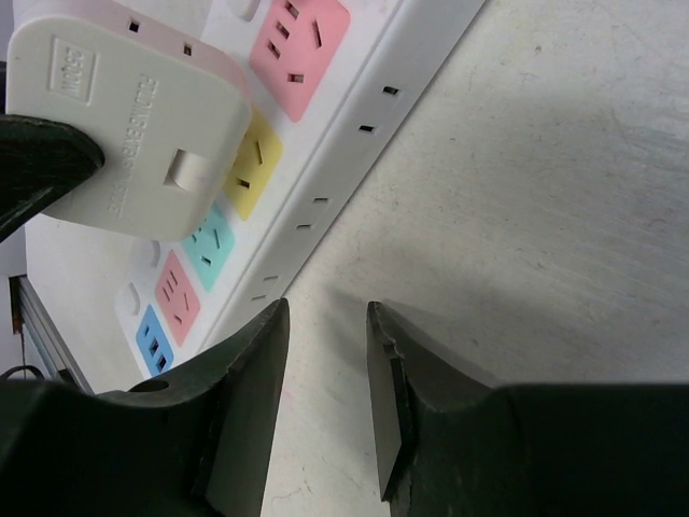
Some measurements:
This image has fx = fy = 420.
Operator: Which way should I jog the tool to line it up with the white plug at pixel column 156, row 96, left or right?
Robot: left
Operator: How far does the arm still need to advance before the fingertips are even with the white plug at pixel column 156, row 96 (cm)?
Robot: 2.0
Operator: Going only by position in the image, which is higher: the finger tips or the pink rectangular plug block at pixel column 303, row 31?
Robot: the pink rectangular plug block at pixel column 303, row 31
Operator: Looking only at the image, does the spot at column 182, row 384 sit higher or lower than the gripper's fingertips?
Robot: lower
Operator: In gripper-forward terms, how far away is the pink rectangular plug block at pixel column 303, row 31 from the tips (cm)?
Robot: 4.7
